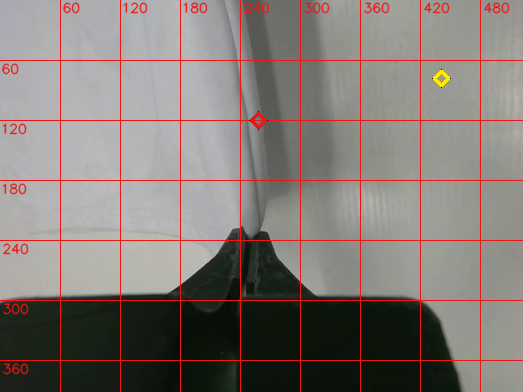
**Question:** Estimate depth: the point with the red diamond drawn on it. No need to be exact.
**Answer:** ~19 centimetres

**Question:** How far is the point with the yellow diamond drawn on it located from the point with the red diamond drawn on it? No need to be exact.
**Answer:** ~9 centimetres

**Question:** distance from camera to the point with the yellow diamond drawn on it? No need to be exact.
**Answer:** ~14 centimetres

